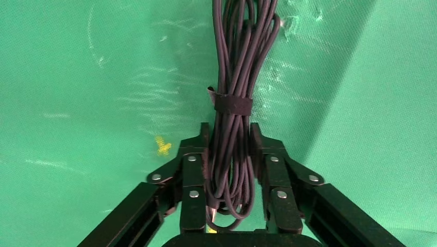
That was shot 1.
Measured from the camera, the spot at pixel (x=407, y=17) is 0.139 m away.
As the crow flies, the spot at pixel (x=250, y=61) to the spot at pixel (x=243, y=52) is 0.007 m.
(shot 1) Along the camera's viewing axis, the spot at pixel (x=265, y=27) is 0.129 m out.
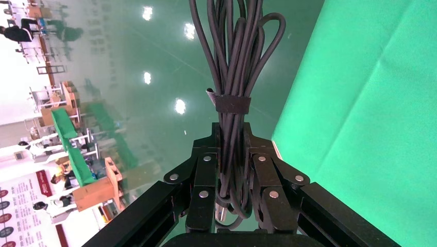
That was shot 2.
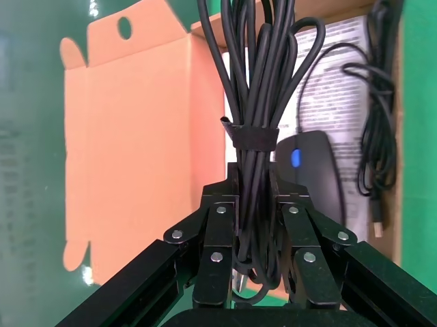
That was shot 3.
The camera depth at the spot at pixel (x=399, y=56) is 0.189 m.
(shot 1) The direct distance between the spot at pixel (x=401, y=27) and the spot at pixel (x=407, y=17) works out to 0.006 m.
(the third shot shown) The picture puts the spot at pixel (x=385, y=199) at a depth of 0.200 m.
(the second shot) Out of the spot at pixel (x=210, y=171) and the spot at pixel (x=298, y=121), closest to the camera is the spot at pixel (x=210, y=171).
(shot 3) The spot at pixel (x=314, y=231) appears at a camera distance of 0.112 m.
